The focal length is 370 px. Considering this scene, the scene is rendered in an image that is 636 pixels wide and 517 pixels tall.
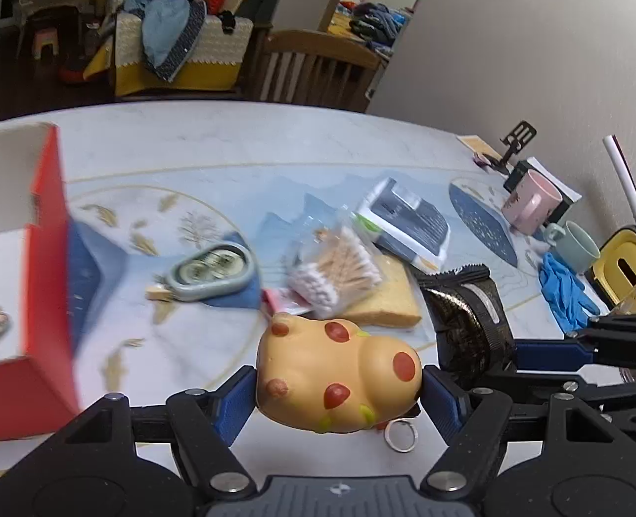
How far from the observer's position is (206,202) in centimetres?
38.9

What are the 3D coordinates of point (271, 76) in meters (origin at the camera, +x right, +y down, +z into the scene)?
(-0.154, -0.582, 1.080)

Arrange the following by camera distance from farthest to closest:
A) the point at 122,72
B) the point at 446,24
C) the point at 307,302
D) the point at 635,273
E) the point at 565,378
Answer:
the point at 122,72
the point at 446,24
the point at 635,273
the point at 307,302
the point at 565,378

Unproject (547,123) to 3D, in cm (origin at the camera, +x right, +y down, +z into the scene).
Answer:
(56.9, -35.3, 76.0)

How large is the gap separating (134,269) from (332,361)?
0.239 meters

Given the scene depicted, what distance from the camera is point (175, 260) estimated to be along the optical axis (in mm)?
324

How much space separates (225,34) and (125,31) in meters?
0.515

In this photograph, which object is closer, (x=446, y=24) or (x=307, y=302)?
(x=307, y=302)

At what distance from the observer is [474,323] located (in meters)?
0.169

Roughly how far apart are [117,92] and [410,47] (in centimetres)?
143.4

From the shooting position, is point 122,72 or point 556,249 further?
point 122,72

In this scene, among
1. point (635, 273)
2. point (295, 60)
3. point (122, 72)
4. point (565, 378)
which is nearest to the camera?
point (565, 378)

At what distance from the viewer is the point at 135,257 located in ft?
1.020

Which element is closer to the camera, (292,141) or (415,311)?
(415,311)

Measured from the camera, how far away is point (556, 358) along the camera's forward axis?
16.7 cm

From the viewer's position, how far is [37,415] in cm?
16.2

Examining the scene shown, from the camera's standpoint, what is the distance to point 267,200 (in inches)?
16.60

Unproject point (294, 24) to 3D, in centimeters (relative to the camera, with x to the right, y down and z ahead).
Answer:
(-15.7, -136.7, 185.2)

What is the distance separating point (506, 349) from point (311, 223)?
11.22 inches

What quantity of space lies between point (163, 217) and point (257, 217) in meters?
0.102

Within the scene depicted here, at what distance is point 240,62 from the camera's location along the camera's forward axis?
5.844ft

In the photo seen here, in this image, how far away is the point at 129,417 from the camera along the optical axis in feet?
0.262

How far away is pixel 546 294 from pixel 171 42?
68.97 inches
